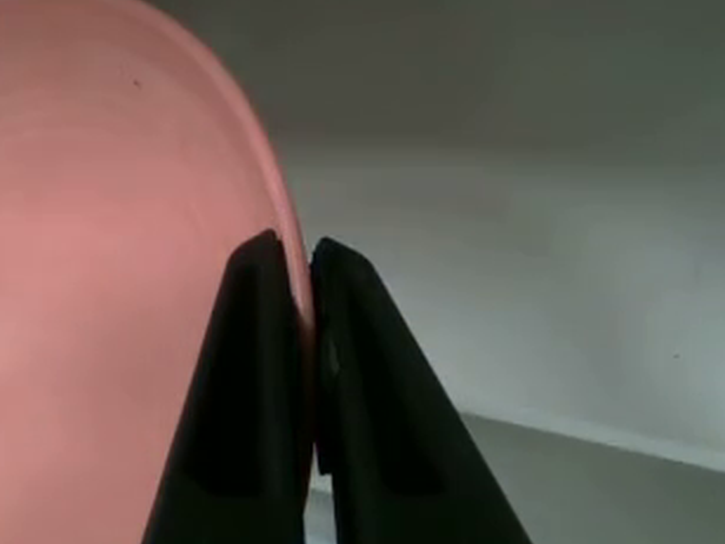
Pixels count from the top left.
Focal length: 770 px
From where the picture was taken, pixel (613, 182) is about nine inches away.
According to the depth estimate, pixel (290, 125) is eleven inches from the camera.
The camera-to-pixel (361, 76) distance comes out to eleven inches.
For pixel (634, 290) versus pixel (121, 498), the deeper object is pixel (634, 290).
